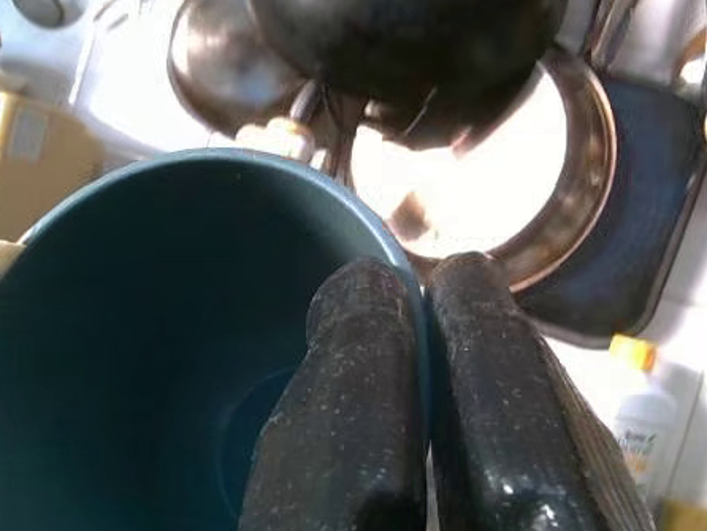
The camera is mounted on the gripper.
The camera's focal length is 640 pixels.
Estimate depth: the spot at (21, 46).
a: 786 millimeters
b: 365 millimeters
a
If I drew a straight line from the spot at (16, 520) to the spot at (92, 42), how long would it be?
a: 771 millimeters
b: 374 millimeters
a
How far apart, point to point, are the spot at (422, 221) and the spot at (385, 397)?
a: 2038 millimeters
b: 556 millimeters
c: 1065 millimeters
b
